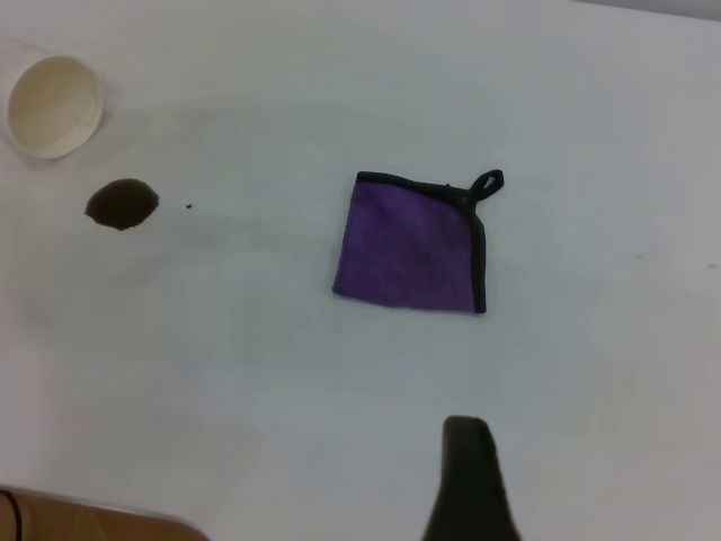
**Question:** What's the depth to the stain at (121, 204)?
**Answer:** From the lens, the stain at (121, 204) is about 57.2 cm away.

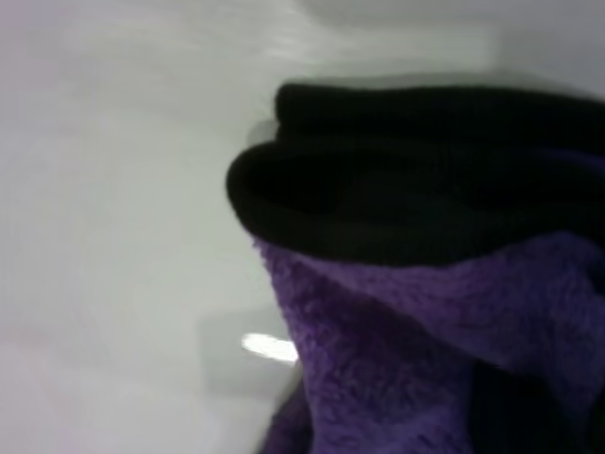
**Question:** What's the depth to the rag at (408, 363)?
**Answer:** From the lens, the rag at (408, 363) is about 11.3 cm away.

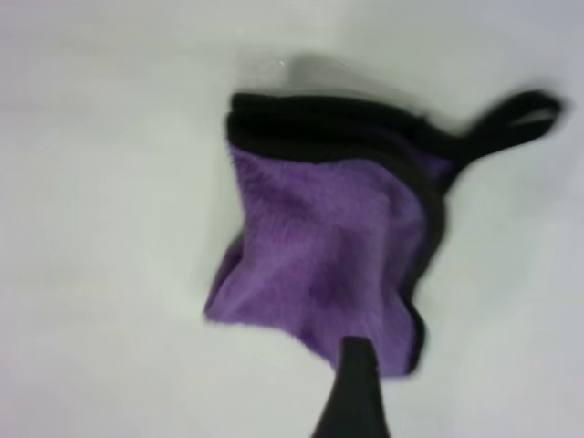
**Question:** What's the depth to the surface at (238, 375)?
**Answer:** From the lens, the surface at (238, 375) is about 28.5 cm away.

